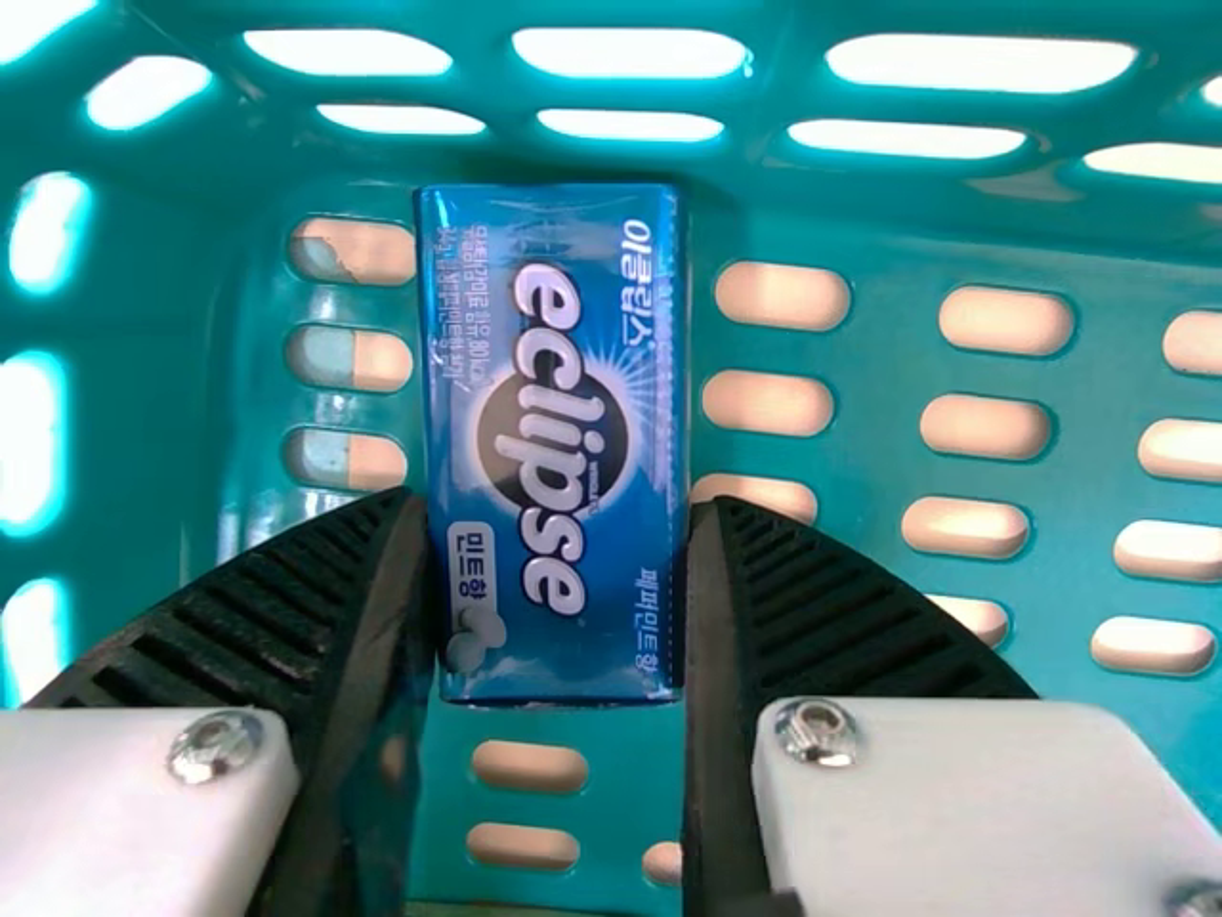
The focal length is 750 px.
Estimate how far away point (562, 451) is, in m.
0.11
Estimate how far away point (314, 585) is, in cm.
9.7
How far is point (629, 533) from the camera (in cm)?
11.0
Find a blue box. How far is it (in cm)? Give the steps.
Pixel: (554, 297)
Edges: (549, 188), (564, 700)
Apparent size = sqrt((564 - 549)^2 + (700 - 188)^2) = 512 px
Physical size: about 7.5 cm
Depth = focal length * physical size / apparent size = 750 * 7.5 / 512 = 11.0 cm
